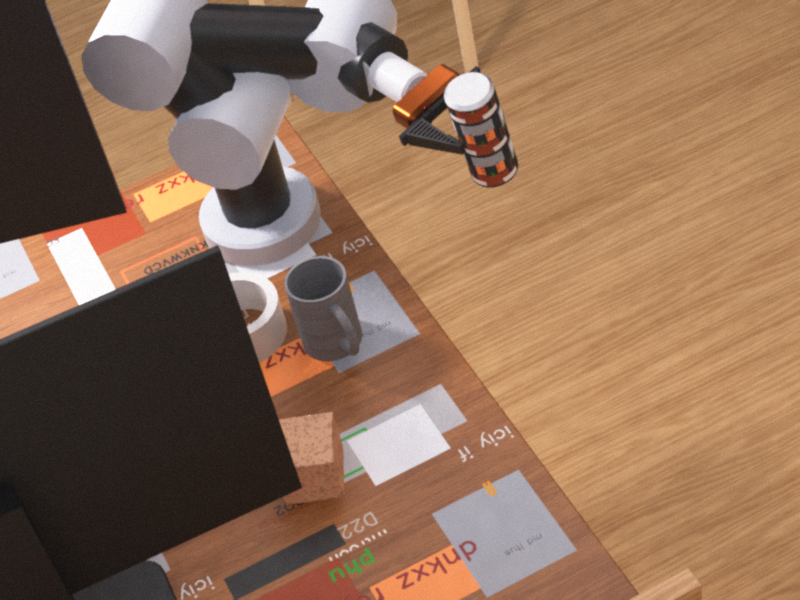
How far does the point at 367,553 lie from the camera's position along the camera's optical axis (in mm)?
1713

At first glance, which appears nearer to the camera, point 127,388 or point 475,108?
point 127,388

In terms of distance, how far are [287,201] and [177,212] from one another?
161 millimetres

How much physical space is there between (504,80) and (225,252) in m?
1.547

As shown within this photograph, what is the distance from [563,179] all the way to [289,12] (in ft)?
4.504

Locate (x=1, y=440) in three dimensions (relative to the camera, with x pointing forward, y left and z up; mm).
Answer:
(1439, 327, -115)

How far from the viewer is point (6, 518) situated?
146.1 cm

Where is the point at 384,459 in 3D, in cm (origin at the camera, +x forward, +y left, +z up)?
(178.9, 1.6, -16.3)

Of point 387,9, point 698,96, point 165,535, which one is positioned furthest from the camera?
point 698,96

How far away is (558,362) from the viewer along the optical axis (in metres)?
2.933

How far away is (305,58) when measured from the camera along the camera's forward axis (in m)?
1.932

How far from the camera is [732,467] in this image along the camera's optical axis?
2.728 meters

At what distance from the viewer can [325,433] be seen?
1.749 metres

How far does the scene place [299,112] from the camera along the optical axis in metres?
3.490

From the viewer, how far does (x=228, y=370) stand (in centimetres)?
149.7

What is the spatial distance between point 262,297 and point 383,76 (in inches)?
10.91

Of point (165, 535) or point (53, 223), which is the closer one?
point (165, 535)

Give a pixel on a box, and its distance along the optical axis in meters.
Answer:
(315,457), 1.731 meters
